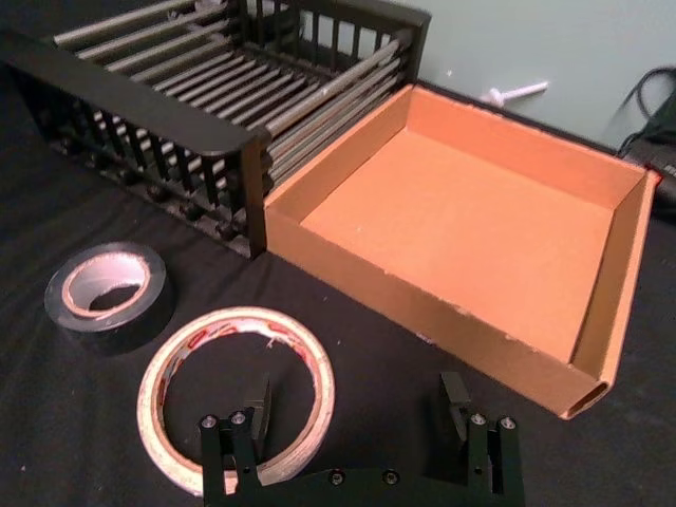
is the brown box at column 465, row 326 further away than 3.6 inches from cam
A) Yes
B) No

A

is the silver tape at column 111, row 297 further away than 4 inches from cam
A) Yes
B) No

A

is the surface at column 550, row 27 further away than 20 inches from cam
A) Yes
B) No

B

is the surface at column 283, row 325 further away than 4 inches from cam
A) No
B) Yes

B

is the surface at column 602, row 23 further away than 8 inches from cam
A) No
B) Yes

B

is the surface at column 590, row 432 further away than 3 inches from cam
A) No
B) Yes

B

